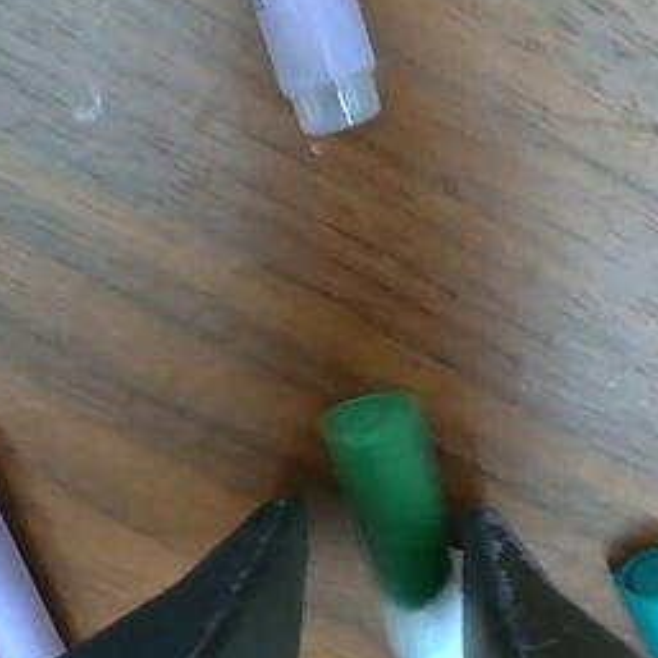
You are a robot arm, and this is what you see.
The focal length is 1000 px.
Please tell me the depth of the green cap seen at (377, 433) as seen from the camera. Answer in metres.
0.13

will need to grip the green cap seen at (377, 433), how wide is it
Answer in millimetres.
13

